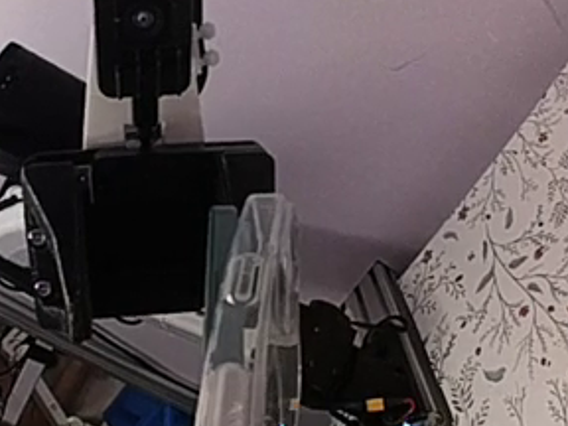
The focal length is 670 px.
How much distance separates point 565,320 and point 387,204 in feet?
1.099

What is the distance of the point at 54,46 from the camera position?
690mm

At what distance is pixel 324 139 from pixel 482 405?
358 millimetres

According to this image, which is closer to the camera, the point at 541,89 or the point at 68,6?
the point at 68,6

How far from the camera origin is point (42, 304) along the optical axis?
9.78 inches

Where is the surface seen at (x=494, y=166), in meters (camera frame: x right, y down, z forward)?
(0.228, -0.052, 0.709)

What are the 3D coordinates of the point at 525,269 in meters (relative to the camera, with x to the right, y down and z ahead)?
(0.216, 0.047, 0.575)

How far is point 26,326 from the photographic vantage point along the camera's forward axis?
31.32 inches

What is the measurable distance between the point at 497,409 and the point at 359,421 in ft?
0.576

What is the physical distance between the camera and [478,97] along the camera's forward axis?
2.488ft

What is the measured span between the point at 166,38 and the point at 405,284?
56.0 centimetres

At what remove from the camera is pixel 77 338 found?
196 millimetres

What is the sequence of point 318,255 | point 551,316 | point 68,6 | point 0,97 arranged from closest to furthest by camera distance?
1. point 0,97
2. point 551,316
3. point 68,6
4. point 318,255

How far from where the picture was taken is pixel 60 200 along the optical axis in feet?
0.752

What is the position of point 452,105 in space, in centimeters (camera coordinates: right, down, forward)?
(19.6, -12.5, 75.9)

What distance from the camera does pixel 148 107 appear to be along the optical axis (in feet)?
0.841

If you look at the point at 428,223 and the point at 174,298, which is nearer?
the point at 174,298

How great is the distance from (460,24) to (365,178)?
0.211m

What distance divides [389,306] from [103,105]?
542 millimetres

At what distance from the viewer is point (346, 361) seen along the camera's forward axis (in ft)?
1.953

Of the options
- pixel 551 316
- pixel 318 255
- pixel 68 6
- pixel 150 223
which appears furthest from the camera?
pixel 318 255

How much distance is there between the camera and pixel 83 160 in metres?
0.266

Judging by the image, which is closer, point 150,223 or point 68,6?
point 150,223
